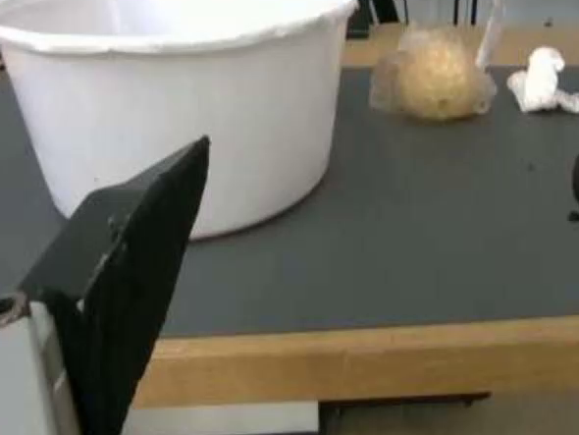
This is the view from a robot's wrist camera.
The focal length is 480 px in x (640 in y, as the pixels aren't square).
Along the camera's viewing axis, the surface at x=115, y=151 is 24.1 centimeters out.
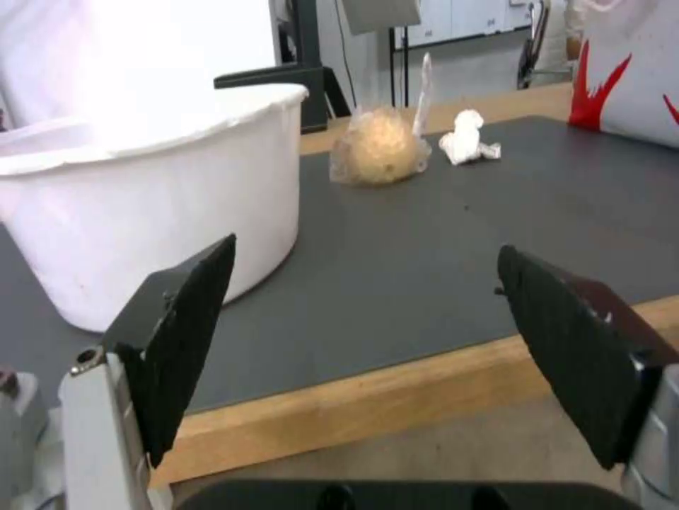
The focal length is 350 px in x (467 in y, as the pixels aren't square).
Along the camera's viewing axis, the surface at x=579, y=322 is 8.5 centimeters out.
